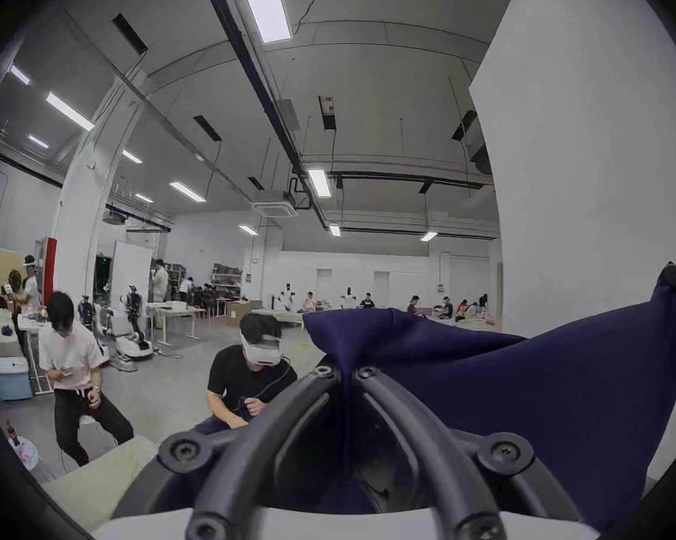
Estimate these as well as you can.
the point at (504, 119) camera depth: 96.7 centimetres
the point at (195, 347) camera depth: 404.9 centimetres
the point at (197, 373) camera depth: 286.4 centimetres
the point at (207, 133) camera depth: 491.8 centimetres
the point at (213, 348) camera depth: 428.6 centimetres
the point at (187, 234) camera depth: 967.6 centimetres
